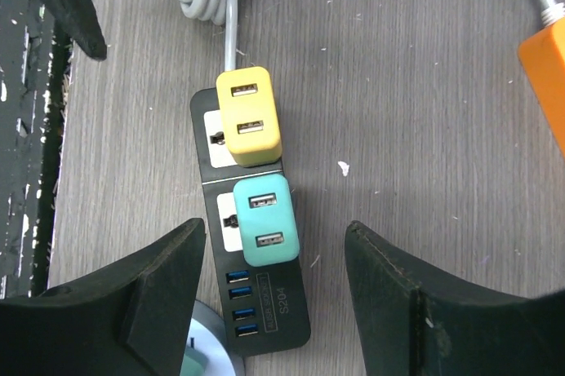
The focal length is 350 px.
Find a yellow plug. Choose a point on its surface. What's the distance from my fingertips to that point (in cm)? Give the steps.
Where the fingertips would meet: at (271, 227), depth ≈ 14.9 cm
Yellow plug: at (243, 84), depth ≈ 16.4 cm
Forward = object depth - fingertip depth = 16.4 - 14.9 = 1.5 cm
Right of the fingertips ≈ -1.3 cm
Down from the fingertips ≈ -6.5 cm
Straight-line distance = sqrt(forward^2 + right^2 + down^2) = sqrt(1.5^2 + (-1.3)^2 + (-6.5)^2) = 6.8 cm
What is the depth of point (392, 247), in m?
0.11
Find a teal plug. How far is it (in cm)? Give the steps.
Pixel: (260, 192)
Edges: (258, 176), (274, 263)
Span in the image = sqrt((274 - 258)^2 + (263 - 176)^2) = 88 px
Actual span ≈ 4.0 cm
Depth = focal length * actual span / span in the image = 350 * 4.0 / 88 = 15.9 cm
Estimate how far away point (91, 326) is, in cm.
6.1
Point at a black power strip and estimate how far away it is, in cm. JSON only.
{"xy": [262, 290], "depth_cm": 20.1}
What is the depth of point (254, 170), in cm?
20.1
